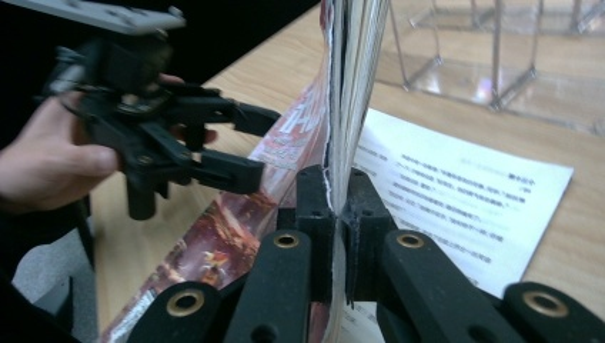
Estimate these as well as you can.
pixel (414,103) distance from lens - 26.6 cm
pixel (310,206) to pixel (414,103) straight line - 21.6 cm
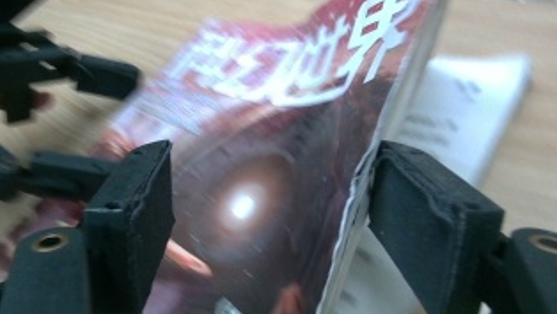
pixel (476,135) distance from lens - 15.5 cm
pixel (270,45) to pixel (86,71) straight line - 11.3 cm
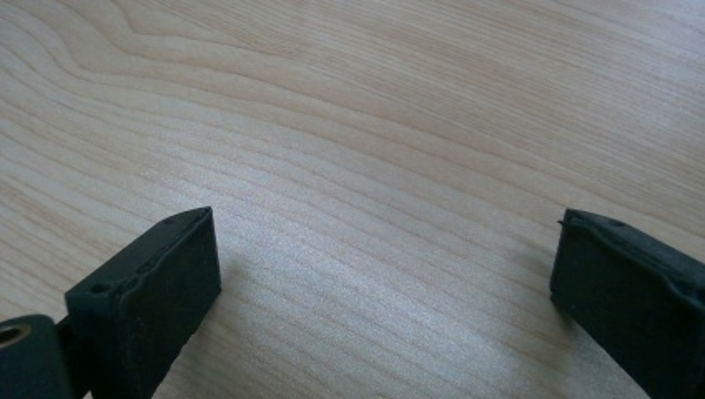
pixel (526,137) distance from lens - 12.5 cm
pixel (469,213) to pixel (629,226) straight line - 4.4 cm
